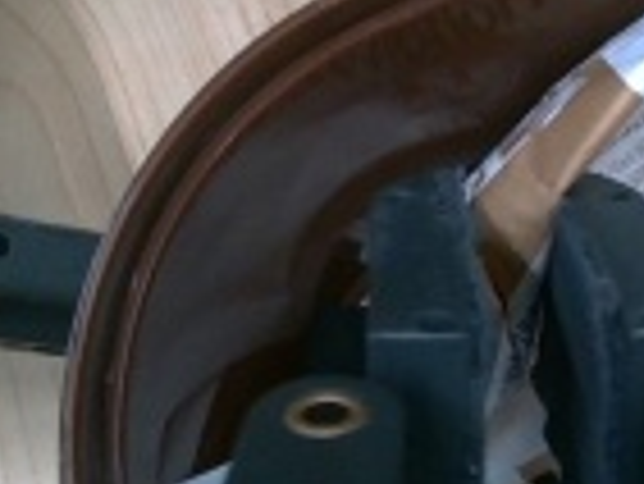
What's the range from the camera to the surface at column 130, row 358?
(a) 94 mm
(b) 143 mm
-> a
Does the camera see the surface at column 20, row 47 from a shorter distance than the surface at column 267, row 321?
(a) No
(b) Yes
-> a
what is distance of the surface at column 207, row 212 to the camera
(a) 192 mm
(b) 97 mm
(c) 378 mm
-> b
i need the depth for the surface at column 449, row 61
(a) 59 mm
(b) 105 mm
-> b
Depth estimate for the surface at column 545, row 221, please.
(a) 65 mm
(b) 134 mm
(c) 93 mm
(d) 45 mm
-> c
